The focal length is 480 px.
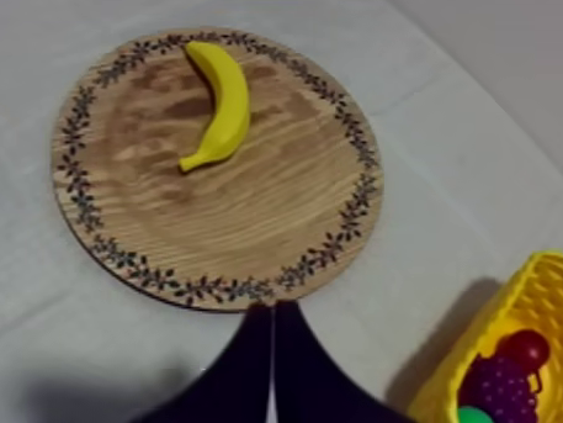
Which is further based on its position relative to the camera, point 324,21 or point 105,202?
point 324,21

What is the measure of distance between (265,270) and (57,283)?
0.539 feet

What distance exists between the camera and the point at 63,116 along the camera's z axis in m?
0.390

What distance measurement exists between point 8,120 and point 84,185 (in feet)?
0.351

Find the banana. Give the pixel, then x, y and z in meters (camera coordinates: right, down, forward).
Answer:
(219,96), at (-0.056, -0.104, 0.423)

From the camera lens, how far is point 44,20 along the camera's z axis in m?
0.441

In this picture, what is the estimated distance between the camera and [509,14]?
1.737 feet

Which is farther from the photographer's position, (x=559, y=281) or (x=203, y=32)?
(x=203, y=32)

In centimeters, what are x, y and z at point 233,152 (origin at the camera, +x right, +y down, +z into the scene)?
(-4.3, -5.3, 42.8)

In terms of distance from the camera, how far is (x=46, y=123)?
1.277ft

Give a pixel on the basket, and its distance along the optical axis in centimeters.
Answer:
(561, 315), 39.4 centimeters

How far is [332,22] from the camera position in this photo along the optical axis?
558mm

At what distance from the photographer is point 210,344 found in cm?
34.7

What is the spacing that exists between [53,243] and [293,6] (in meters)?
0.399

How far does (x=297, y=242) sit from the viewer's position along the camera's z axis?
0.399m

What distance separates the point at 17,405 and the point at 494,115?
0.608m

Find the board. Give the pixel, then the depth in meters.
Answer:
(233, 209), 0.402 meters

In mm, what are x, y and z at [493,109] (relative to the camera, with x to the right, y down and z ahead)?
(279, -135, 577)

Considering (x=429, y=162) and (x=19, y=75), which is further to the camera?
(x=429, y=162)

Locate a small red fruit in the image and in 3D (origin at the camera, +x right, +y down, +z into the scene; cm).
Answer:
(527, 347), at (22.6, 12.5, 38.6)

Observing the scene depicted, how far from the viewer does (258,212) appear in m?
0.407

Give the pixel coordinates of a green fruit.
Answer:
(473, 422)
